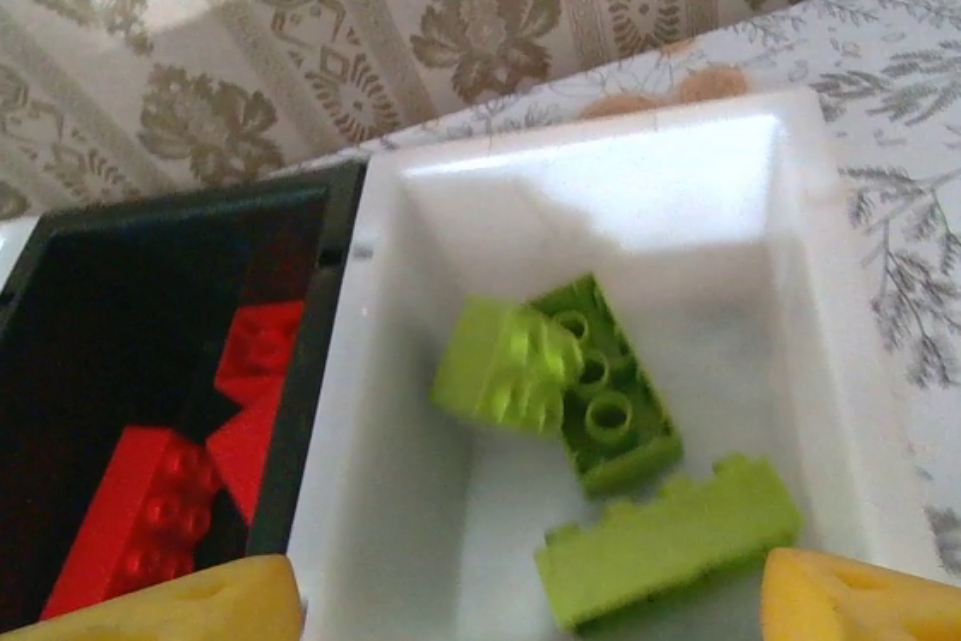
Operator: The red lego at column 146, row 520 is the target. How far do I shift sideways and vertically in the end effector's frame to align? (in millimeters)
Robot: 119 mm to the left, 71 mm down.
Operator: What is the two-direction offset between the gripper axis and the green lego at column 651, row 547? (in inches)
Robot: 1.2 in to the right, 1.8 in down.
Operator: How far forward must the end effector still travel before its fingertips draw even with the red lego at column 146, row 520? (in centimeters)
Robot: ~9.6 cm.
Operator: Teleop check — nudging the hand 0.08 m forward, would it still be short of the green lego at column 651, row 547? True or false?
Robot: False.
